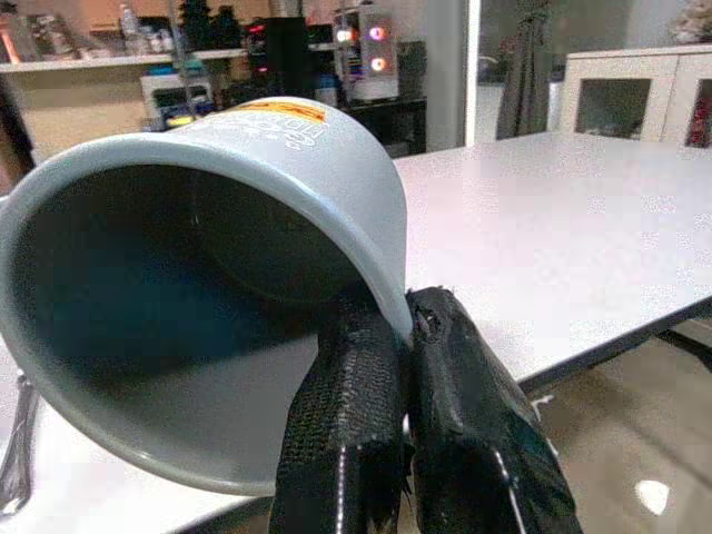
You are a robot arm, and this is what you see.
Can you tell how far the tilted grey ceramic mug located at x=210, y=268 is from the camera?
Options: 8.7 in | 3.7 in | 13.4 in | 5.6 in

5.6 in

Which is farther away in this picture, the surface at x=199, y=406 or the surface at x=48, y=468?
Options: the surface at x=199, y=406 | the surface at x=48, y=468

the surface at x=48, y=468

Looking at this photo, what's the depth of the surface at x=336, y=413?
Options: 2.4 in | 4.9 in

2.4 in

What's the distance to the surface at x=169, y=432 from the camera position?
Options: 8.4 in | 0.9 in | 1.9 in | 4.0 in

4.0 in

Compute the depth of the surface at x=315, y=200 in camera coordinates.
Options: 2.9 in | 1.8 in | 1.1 in

2.9 in

I need to know which of the surface at x=696, y=312 and the surface at x=51, y=458 is farther from the camera.
Options: the surface at x=696, y=312 | the surface at x=51, y=458

the surface at x=696, y=312

